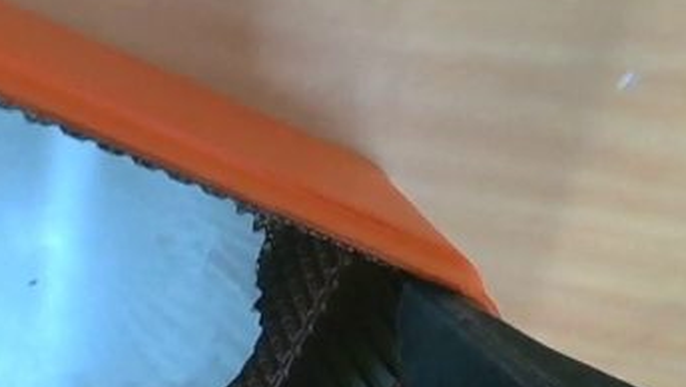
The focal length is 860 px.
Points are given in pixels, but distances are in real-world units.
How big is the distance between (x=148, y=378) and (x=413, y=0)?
95mm

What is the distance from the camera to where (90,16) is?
6.49 inches

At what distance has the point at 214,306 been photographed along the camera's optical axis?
0.575ft

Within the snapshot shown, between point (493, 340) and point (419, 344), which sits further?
point (419, 344)

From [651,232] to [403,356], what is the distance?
93 mm

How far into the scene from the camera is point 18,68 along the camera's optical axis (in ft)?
0.377

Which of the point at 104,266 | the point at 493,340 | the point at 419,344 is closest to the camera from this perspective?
the point at 493,340

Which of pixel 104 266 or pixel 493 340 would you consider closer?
pixel 493 340

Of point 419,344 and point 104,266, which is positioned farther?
point 104,266

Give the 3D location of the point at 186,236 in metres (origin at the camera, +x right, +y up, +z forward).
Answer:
(-0.032, -0.009, 0.170)

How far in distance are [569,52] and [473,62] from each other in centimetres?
2.1

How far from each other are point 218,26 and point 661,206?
112 mm

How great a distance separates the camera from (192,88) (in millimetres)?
165

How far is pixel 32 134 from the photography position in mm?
155

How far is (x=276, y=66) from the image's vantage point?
179 millimetres

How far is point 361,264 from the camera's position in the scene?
0.582 feet

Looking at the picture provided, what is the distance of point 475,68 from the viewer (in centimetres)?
19.1

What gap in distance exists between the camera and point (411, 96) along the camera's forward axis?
189 mm

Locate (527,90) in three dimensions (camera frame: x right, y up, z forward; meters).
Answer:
(0.038, 0.022, 0.196)

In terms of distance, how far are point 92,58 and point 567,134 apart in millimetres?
108

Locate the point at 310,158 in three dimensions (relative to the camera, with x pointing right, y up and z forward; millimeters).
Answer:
(-7, 6, 158)

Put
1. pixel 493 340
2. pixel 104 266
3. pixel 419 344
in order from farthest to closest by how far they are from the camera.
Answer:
1. pixel 104 266
2. pixel 419 344
3. pixel 493 340

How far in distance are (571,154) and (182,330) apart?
9.5 centimetres
